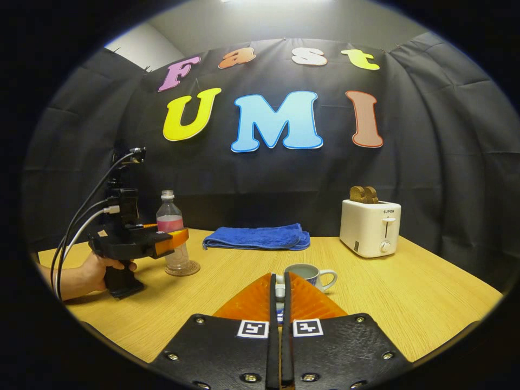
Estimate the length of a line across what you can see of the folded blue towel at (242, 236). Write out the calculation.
Real size ≈ 35.3 cm
Edge pixels: (206, 236), (310, 236)
Size in pixels = 310 - 206 = 104 px
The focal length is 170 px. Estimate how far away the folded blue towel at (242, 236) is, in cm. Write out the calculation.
Depth = focal length * real size / size in pixels = 170 * 35.3 / 104 = 57.7 cm
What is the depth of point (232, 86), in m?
0.637
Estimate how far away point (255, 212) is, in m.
0.665
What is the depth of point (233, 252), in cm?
48.4
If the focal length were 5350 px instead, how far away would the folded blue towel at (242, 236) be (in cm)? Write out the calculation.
Depth = focal length * real size / size in pixels = 5350 * 35.3 / 104 = 1815.9 cm
